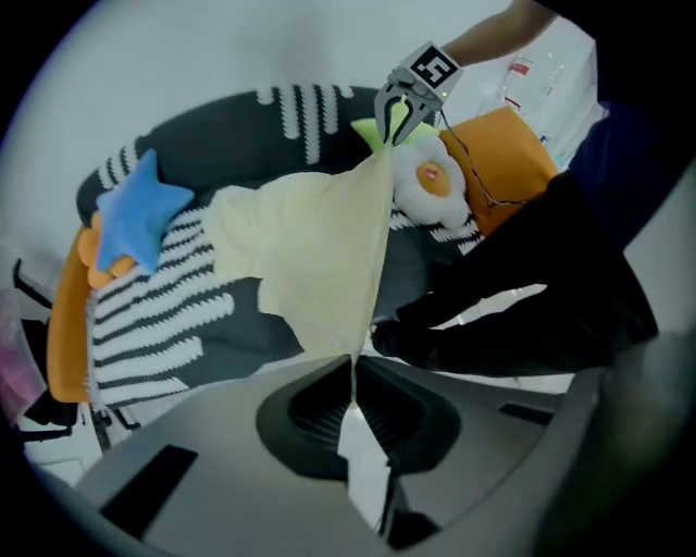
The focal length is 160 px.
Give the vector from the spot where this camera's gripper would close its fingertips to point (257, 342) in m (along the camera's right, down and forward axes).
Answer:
(-0.182, 0.066, 0.162)

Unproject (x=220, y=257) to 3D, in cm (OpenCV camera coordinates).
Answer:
(-29.9, -4.9, 31.8)

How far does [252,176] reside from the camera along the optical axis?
17.89 inches

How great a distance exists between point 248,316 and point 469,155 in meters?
0.837

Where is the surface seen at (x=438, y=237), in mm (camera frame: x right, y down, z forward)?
(258, -120, 438)

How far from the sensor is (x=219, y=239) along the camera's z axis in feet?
1.100

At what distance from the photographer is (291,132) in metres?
0.399

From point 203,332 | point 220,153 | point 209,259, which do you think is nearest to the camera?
point 203,332

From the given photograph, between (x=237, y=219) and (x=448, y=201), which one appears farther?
(x=448, y=201)

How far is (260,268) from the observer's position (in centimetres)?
32.9

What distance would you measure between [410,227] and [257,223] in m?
0.403

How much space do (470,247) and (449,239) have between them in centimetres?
9.0

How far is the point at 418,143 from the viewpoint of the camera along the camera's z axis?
0.407m

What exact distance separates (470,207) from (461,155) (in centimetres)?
21.2

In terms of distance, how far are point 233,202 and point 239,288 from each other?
26.0 centimetres

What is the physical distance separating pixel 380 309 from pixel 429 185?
39.6 centimetres

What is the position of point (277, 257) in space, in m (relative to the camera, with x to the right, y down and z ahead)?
(-0.160, -0.048, 0.343)

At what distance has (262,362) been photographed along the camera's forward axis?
27.3 cm

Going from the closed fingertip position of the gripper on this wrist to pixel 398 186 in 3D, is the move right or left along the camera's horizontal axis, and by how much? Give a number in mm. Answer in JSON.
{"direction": "right", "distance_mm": 136}

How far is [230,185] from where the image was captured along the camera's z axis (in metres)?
0.417

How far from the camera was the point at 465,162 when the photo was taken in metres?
0.450

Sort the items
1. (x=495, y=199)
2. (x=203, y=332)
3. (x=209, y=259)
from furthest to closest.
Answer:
(x=495, y=199) → (x=209, y=259) → (x=203, y=332)

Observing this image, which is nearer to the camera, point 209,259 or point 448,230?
point 209,259

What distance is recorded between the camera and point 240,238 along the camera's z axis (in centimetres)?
34.7

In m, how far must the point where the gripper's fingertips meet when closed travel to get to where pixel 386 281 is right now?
0.269

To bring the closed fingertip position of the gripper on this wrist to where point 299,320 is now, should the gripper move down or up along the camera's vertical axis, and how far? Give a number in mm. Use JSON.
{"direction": "down", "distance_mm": 27}

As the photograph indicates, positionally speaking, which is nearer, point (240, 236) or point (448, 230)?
point (240, 236)
